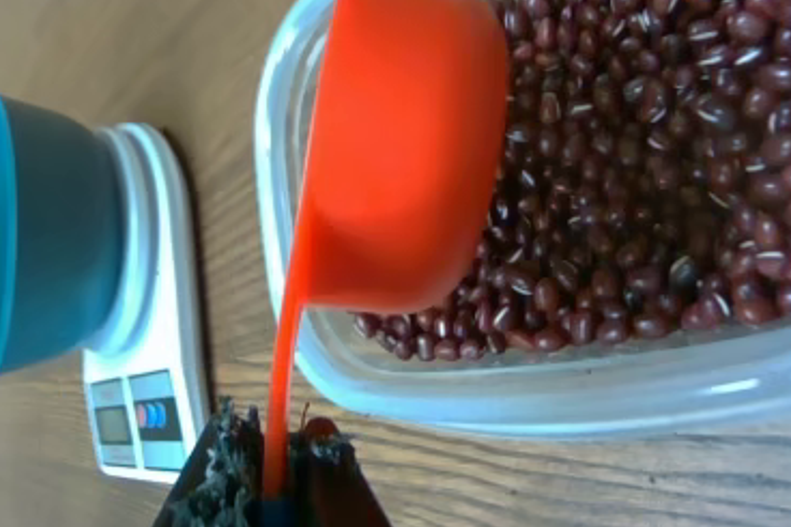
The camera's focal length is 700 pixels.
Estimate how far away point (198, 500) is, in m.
0.07
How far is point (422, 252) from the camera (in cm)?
10.7
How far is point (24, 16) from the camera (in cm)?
73.6
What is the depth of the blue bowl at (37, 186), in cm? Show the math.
True size ~ 13.8 cm
Edges: (41, 108), (41, 360)
Apparent size = 360 - 108 = 252 px
Distance from the camera = focal length * true size / apparent size = 700 * 13.8 / 252 = 38.3 cm
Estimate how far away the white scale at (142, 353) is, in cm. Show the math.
True size ~ 21.0 cm
Edges: (146, 125), (146, 478)
Apparent size = 478 - 125 = 353 px
Distance from the camera = focal length * true size / apparent size = 700 * 21.0 / 353 = 41.6 cm
